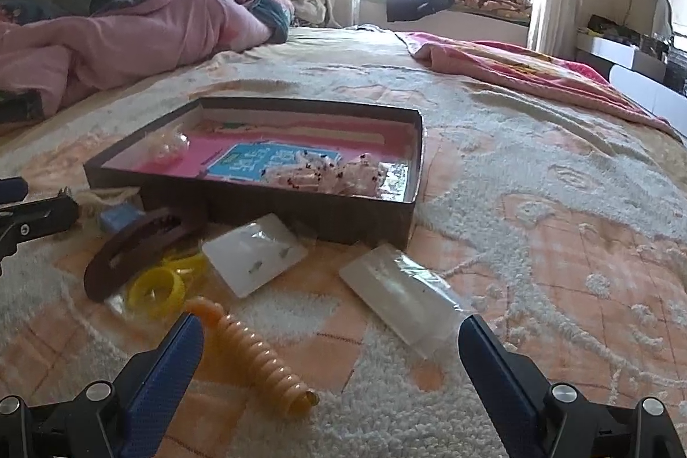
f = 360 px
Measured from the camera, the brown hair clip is 206 millimeters away.
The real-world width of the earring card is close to 40 millimeters.
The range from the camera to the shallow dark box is 250 millimeters.
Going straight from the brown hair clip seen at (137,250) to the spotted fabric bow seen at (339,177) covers 144 millimeters.
